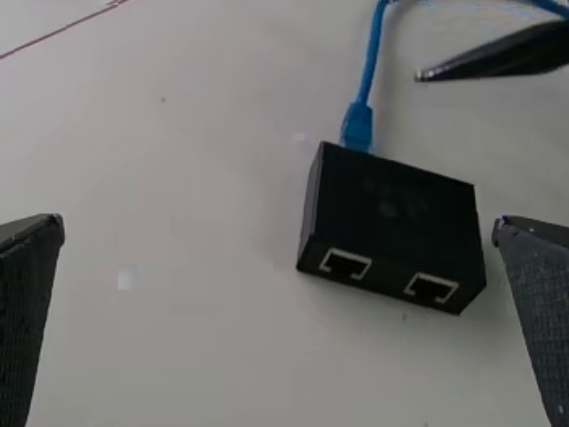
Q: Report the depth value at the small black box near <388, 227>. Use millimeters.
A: I'd estimate 195 mm.
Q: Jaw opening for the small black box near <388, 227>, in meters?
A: roughly 0.057 m
